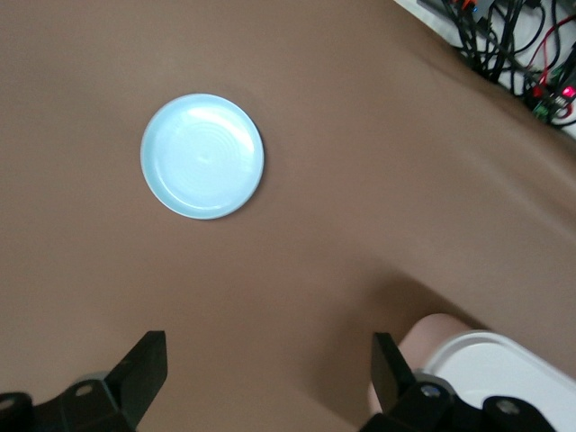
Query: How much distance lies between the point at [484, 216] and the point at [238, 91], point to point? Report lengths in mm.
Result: 423 millimetres
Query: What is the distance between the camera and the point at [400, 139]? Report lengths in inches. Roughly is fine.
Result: 21 inches
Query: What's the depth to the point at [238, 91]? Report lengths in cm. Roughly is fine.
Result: 53 centimetres
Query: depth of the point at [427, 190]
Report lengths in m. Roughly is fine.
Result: 0.53 metres
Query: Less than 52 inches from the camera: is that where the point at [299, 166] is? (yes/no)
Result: yes
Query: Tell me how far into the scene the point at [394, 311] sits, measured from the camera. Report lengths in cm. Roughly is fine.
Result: 55 centimetres
